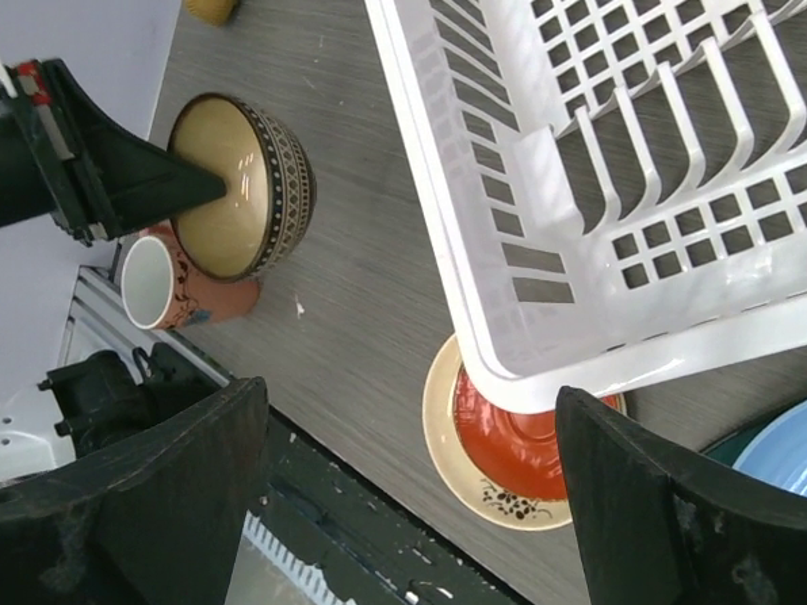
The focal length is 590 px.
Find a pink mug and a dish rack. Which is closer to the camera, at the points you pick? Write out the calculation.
Pink mug: at (173, 298), depth ~ 49.3 cm
Dish rack: at (696, 213), depth ~ 34.6 cm
Compare the depths: 34.6 < 49.3
Closer to the camera: dish rack
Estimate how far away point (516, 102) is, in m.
0.394
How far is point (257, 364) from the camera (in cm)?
58.0
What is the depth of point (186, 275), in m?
0.499
